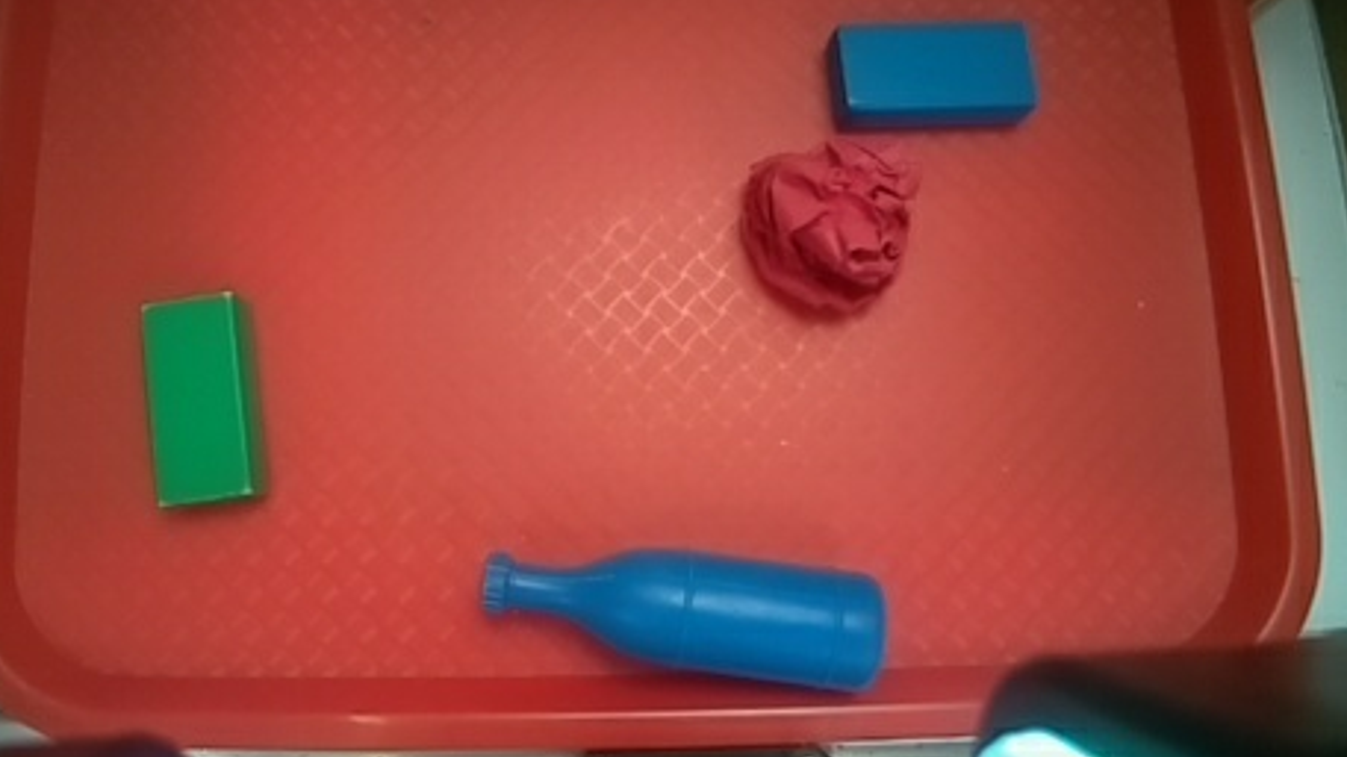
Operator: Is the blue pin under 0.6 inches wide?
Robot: No
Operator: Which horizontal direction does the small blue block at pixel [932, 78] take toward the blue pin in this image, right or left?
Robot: Left
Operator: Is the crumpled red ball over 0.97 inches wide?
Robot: Yes
